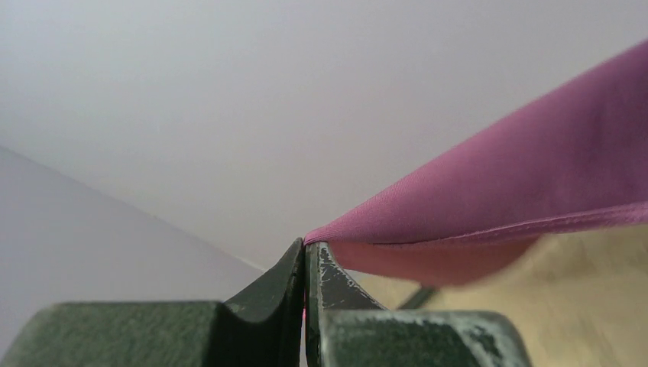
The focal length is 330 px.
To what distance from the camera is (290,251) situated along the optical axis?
0.412 ft

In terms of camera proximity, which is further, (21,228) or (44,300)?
(21,228)

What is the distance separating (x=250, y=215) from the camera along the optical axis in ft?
1.821

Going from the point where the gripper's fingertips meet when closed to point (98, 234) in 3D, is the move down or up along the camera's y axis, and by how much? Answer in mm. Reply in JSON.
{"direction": "down", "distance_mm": 40}

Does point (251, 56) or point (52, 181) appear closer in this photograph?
point (251, 56)

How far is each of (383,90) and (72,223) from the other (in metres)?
0.448

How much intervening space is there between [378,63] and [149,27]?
267 mm

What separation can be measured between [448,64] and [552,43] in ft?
0.456

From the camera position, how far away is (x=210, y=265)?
57.0 cm

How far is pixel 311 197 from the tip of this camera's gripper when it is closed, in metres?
0.403

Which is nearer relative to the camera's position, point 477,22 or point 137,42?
point 137,42

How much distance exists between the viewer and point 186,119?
0.430m

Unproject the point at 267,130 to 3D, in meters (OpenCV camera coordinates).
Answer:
(-0.085, -0.078, 0.454)

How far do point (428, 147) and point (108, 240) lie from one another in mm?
485

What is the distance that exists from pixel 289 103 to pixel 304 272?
35.6 centimetres

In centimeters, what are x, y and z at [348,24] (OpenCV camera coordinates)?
(2.2, -18.7, 37.8)

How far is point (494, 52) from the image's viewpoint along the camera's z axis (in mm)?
421

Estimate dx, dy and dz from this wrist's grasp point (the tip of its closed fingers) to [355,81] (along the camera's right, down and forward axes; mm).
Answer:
(42, -161, 276)

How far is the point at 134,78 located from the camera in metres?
0.389

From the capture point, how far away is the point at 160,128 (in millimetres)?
433

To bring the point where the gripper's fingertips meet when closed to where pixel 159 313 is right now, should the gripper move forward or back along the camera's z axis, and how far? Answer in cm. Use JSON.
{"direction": "back", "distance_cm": 11.5}

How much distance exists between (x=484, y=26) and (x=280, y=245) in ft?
1.554

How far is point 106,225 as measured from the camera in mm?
462

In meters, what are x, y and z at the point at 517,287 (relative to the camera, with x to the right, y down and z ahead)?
(0.288, 0.154, 0.497)

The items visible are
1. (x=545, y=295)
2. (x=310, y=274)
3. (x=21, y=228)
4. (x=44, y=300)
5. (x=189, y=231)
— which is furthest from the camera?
(x=189, y=231)

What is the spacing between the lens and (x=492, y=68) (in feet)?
1.431

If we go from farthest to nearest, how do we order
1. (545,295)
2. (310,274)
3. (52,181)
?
1. (545,295)
2. (52,181)
3. (310,274)
